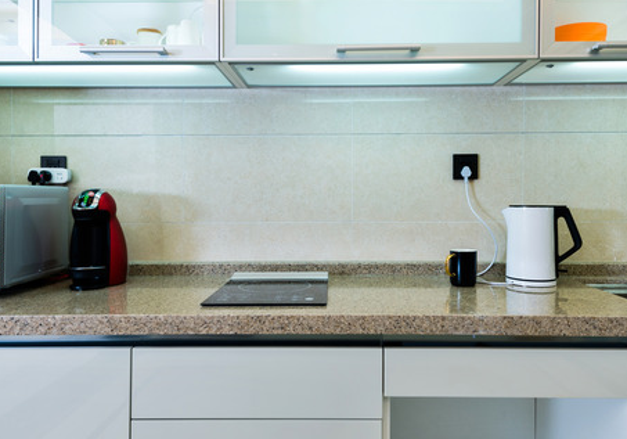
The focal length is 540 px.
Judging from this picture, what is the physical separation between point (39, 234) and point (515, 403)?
5.21 feet

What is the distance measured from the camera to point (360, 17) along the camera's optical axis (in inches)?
59.9

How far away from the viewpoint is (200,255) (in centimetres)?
187

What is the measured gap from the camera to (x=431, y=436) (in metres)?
1.79

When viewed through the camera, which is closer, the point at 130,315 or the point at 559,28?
the point at 130,315

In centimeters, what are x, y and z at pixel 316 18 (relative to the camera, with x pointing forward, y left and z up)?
(152, -1, 56)

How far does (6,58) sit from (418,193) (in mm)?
1290

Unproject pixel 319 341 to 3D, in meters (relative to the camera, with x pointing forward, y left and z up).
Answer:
(1.20, -0.01, -0.27)

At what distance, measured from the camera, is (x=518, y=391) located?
46.1 inches

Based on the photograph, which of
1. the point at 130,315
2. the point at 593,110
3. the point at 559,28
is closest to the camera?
the point at 130,315

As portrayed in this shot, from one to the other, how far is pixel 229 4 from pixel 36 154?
895 mm

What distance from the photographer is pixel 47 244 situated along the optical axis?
162cm

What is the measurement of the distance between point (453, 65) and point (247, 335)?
951mm

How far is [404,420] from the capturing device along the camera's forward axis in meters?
1.78

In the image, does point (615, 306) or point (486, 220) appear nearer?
point (615, 306)

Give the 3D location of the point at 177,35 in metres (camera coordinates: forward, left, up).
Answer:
(1.52, 0.38, 0.51)

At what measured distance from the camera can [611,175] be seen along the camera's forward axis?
5.91 feet

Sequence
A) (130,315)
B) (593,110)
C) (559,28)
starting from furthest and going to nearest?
1. (593,110)
2. (559,28)
3. (130,315)

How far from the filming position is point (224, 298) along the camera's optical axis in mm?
1359

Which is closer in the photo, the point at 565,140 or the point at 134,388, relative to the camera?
the point at 134,388

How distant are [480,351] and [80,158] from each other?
145 cm

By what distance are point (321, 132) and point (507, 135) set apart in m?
0.63

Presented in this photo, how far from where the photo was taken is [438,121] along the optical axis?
183 cm
